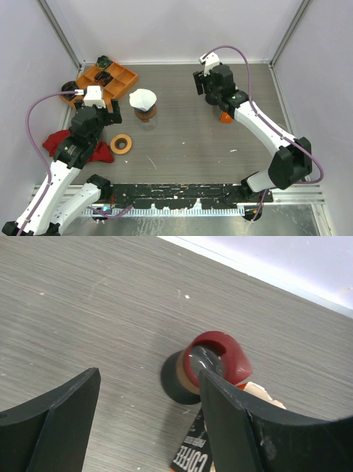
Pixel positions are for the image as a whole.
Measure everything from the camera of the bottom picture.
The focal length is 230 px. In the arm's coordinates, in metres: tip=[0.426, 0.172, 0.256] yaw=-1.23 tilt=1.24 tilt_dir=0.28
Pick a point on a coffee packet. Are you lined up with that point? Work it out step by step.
Coffee packet: pixel (193, 455)
Going straight down, the gripper lands at: (127, 409)
Gap right in the picture ≈ 0.081 m
Gap up in the picture ≈ -0.063 m
Picture right, in the arm's axes = (cos(yaw), sin(yaw)) = (cos(-1.23), sin(-1.23)) = (0.334, -0.942)
Picture up, in the arm's axes = (-sin(yaw), cos(yaw)) = (0.942, 0.334)
Move = gap right × picture right + gap up × picture up = 0.081 × (0.334, -0.942) + (-0.063) × (0.942, 0.334) = (-0.032, -0.097) m
Goal = tip + move = (0.426, 0.172) + (-0.032, -0.097) = (0.394, 0.075) m
Distance to move = √((-0.032)² + (-0.097)²) = 0.102 m
Lined up (within 0.02 m)? 0.102 ≥ 0.02, so no
